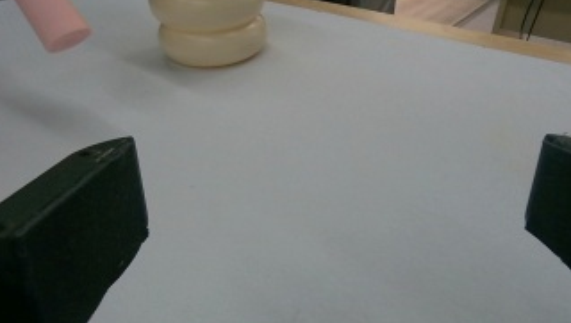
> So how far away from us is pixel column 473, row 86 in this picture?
305 mm
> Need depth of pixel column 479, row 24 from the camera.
2387 mm
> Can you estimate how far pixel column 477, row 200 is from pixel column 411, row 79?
149 mm
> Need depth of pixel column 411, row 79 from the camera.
323 mm
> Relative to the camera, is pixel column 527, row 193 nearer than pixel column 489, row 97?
Yep
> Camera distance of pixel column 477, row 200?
204 mm
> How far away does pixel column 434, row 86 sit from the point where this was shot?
309 mm
